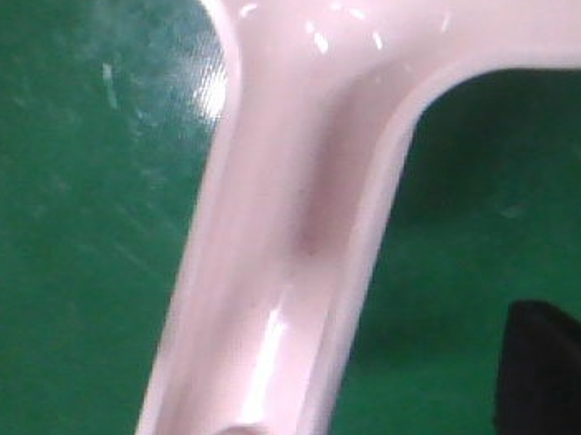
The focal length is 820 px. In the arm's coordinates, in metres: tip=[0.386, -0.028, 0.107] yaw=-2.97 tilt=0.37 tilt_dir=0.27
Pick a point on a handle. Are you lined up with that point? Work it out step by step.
Handle: at (305, 166)
Where the gripper would land: (269, 323)
Gap right in the image ≈ 0.002 m
Gap up in the image ≈ 0.025 m
Image right, in the arm's axes = (cos(yaw), sin(yaw)) = (cos(-2.97), sin(-2.97)) = (-0.985, -0.171)
Image up, in the arm's axes = (-sin(yaw), cos(yaw)) = (0.171, -0.985)
Move = gap right · image right + gap up · image up = 0.002 · (-0.985, -0.171) + 0.025 · (0.171, -0.985) = (0.002, -0.025) m
Goal = tip + move = (0.386, -0.028) + (0.002, -0.025) = (0.388, -0.053) m
Length of the move = √(0.002² + (-0.025)²) = 0.025 m
Lined up (within 0.02 m)? 0.025 ≥ 0.02, so no
